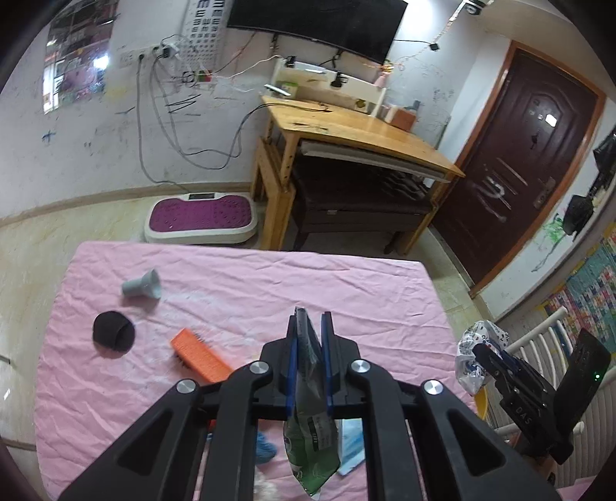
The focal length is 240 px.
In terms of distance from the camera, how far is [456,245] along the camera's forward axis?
1761mm

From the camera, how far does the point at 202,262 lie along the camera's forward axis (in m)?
0.285

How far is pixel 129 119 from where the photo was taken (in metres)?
0.901

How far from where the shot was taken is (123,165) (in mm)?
1094

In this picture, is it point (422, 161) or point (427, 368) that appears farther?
point (422, 161)

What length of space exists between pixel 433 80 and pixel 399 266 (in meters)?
1.814

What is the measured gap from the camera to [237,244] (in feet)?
4.237

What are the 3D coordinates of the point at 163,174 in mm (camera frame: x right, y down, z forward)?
(-968, -587, 1277)

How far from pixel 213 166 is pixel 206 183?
13.8 centimetres

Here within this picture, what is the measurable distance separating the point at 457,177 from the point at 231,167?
1815 mm

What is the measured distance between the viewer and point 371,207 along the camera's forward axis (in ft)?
3.606

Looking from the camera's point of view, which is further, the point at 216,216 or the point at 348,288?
the point at 216,216

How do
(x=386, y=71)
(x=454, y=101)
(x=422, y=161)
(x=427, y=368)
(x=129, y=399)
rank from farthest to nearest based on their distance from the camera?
(x=454, y=101) > (x=386, y=71) > (x=422, y=161) > (x=427, y=368) > (x=129, y=399)

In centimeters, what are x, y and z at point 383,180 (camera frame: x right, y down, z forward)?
(42.8, -47.4, 126.2)

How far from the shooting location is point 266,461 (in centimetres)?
14.6

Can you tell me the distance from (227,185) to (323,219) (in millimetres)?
847

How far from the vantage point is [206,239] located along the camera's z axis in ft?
3.830

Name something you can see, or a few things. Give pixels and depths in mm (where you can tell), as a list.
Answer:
- blue cloth [266, 447]: 151 mm
- green snack wrapper [310, 442]
- pink-covered table [269, 278]: 298 mm
- orange brush [200, 354]: 193 mm
- wooden desk [366, 130]: 1009 mm
